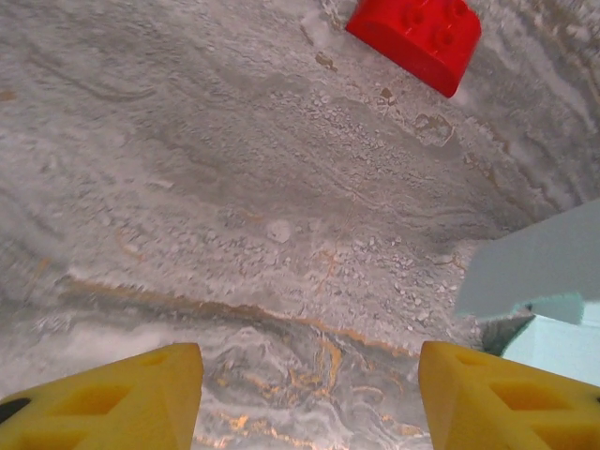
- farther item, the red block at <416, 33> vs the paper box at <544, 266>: The red block
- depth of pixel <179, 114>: 15.7 cm
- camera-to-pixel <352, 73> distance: 17.6 cm
